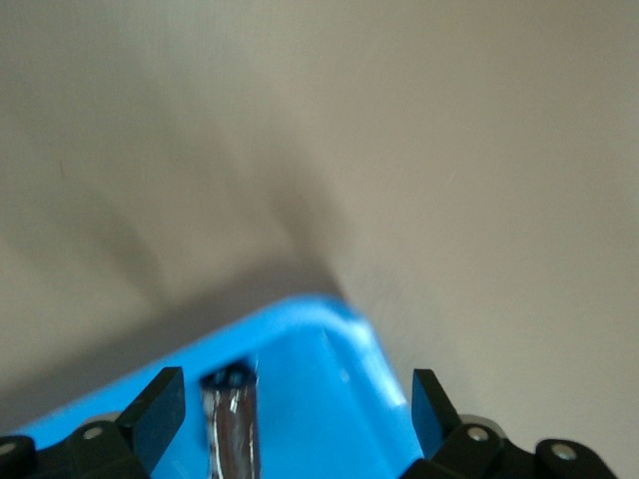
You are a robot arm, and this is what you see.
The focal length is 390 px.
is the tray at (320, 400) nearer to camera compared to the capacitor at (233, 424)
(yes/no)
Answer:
No
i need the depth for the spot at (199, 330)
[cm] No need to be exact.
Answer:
21 centimetres
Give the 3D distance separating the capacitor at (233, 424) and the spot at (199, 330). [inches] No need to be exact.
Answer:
2 inches
